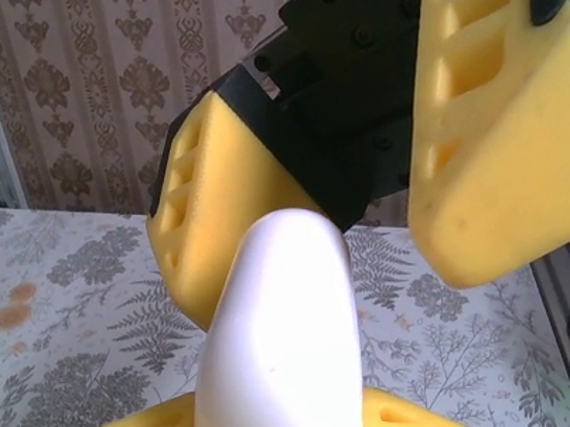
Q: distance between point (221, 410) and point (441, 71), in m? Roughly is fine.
0.06 m
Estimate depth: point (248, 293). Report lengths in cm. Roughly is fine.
7 cm
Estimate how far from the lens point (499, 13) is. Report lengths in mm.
84 mm
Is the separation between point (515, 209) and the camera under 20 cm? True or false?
True
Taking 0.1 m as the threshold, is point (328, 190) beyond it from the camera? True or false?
True
